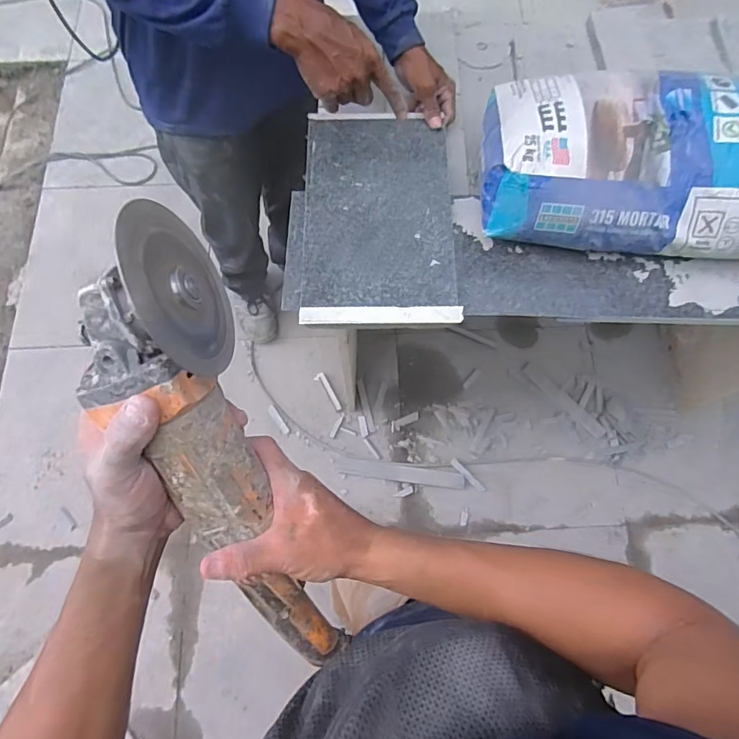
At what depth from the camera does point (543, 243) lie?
0.695 meters

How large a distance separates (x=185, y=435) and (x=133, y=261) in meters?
0.112

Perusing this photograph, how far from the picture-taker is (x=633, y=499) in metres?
1.335

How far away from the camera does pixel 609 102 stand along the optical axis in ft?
2.041

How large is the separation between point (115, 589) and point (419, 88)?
2.437ft

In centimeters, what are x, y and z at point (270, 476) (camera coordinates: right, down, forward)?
(-7.4, 7.9, 36.3)

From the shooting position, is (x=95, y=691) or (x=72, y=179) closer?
(x=95, y=691)

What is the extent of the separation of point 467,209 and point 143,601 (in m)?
0.640

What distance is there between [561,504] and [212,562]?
47.29 inches

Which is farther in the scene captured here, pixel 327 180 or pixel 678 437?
pixel 678 437

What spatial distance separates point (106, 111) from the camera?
1663 mm

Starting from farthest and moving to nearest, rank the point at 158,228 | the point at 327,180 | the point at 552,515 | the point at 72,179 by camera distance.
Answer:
1. the point at 72,179
2. the point at 552,515
3. the point at 327,180
4. the point at 158,228

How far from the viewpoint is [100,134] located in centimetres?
164.3

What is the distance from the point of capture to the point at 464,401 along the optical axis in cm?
141.4

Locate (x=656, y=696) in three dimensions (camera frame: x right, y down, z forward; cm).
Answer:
(15.2, 17.3, 25.9)

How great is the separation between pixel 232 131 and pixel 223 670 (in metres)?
1.235

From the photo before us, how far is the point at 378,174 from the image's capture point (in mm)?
735

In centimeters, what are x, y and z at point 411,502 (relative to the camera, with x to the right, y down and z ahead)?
(11.6, 36.5, 134.1)

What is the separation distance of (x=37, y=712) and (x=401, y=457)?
111.3 centimetres

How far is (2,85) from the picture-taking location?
69.14 inches

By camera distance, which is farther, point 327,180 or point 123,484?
point 327,180

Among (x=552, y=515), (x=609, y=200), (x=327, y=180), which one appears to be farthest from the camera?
(x=552, y=515)

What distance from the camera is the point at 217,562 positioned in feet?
1.086
